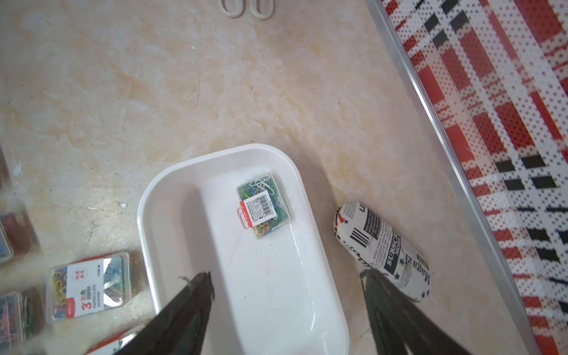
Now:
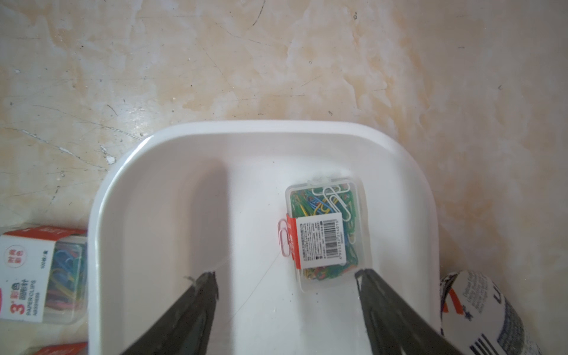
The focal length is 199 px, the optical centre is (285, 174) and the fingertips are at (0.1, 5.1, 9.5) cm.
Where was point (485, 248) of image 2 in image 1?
[358, 189]
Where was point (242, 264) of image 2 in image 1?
[222, 242]
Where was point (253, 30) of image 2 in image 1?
[196, 109]
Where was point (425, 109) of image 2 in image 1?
[303, 125]
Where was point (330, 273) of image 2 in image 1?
[271, 226]
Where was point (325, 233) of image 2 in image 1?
[261, 203]
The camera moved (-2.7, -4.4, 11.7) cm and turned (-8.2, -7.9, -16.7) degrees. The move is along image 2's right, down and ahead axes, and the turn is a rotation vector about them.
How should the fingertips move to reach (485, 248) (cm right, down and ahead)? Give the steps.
Match in image 1: (358, 189)
Lens distortion: small
With the camera's turn undone = (358, 189) rotated by (8.2, 7.9, 16.7) degrees = (386, 186)
Parallax in x = 386 - 485 = -99 px
Pixels from centre = 386 - 285 = 101 px
Depth = (focal length · move right - pixels from centre · move ahead) / parallax = (199 · (-2.7) - 101 · 11.7) / (-99) = (-537.3 - 1181.7) / (-99) = -1719 / (-99) = 17.4 cm
Right of the camera ≈ 17.4 cm
Down from the camera ≈ 6.1 cm
Offset = (right, down, depth) - fingertips = (17.4, 6.1, 17.4) - (0.1, 5.1, 9.5) = (17.3, 1.0, 7.9) cm
Is that point where the fingertips would close? no
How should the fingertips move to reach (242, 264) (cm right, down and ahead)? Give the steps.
Match in image 1: (222, 242)
Lens distortion: small
With the camera's turn undone = (222, 242) rotated by (8.2, 7.9, 16.7) degrees = (241, 194)
Parallax in y = 194 - 264 = -70 px
Pixels from centre = 194 - 174 = 20 px
Depth = (focal length · move down - pixels from centre · move ahead) / parallax = (199 · (-4.4) - 20 · 11.7) / (-70) = (-875.6 - 234) / (-70) = -1109.6 / (-70) = 15.9 cm
Right of the camera ≈ -3.5 cm
Down from the camera ≈ 6.7 cm
Offset = (right, down, depth) - fingertips = (-3.5, 6.7, 15.9) - (0.1, 5.1, 9.5) = (-3.6, 1.6, 6.4) cm
Is that point where the fingertips would close? no
